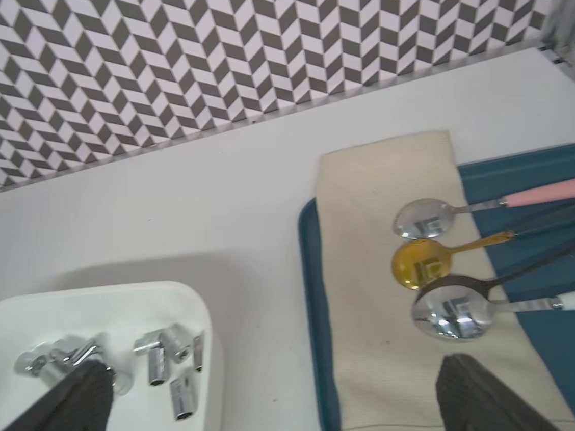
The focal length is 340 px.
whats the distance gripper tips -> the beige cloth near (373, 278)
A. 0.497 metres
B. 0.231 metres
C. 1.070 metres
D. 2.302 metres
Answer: B
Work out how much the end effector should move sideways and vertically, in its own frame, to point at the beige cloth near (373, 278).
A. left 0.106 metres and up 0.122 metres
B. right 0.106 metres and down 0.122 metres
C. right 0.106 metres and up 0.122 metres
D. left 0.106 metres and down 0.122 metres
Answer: B
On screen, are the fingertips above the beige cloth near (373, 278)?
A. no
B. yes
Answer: A
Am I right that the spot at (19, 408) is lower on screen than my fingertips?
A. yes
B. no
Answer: A
